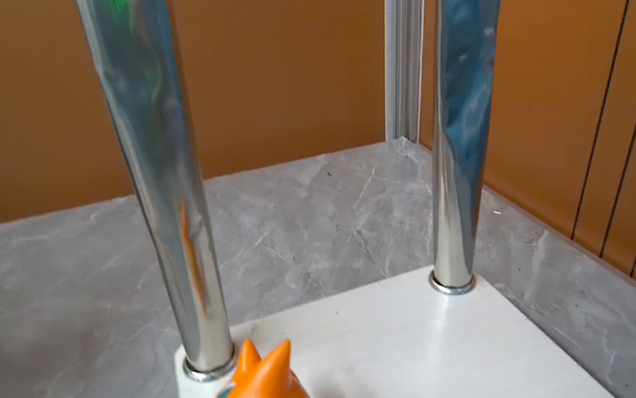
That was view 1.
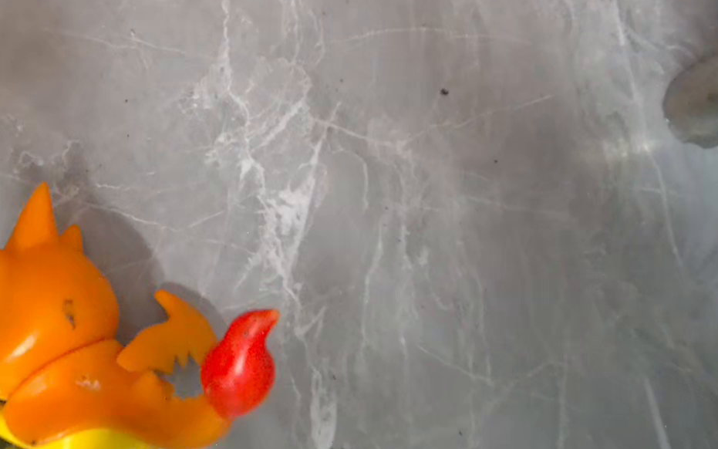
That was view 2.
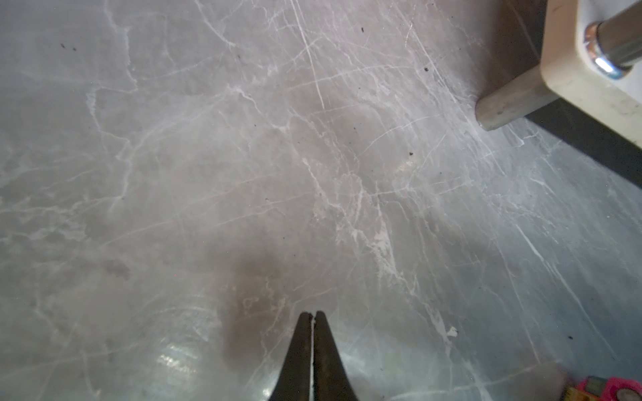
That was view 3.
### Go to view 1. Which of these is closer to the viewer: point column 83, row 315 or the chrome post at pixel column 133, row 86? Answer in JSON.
{"result": "chrome post at pixel column 133, row 86"}

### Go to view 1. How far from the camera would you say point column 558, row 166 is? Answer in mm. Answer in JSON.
{"result_mm": 484}

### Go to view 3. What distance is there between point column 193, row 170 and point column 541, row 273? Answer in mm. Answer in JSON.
{"result_mm": 248}

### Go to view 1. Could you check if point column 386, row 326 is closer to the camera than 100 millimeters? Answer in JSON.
{"result": false}

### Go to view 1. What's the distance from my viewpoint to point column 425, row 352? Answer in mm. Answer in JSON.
{"result_mm": 247}

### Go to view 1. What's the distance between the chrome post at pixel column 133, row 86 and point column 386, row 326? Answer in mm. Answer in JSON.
{"result_mm": 177}

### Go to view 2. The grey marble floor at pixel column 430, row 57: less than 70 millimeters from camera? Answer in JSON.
{"result": false}

